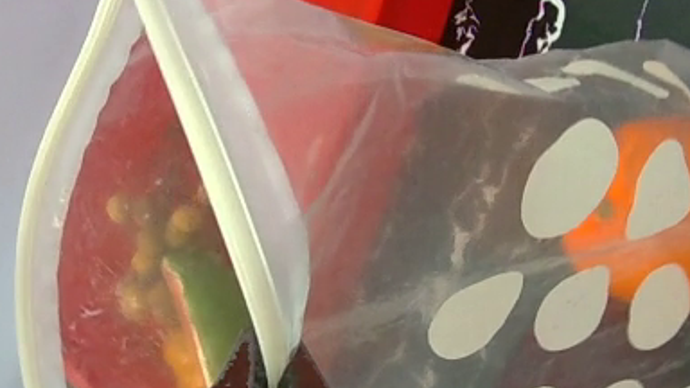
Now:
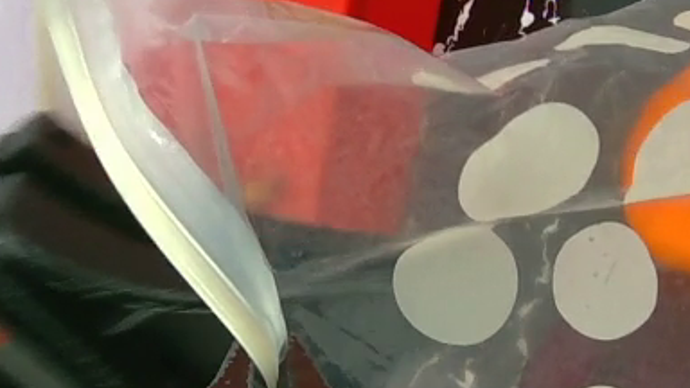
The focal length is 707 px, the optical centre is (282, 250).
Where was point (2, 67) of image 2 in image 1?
out of view
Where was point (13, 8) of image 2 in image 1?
out of view
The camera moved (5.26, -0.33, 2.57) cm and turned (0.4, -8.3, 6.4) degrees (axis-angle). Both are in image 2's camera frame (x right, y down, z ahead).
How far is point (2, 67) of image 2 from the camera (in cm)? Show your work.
In image 1: out of view, so can't triangulate
Depth ≈ 63.3 cm
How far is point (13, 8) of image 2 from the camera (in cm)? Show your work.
In image 1: out of view, so can't triangulate
Depth ≈ 61.8 cm
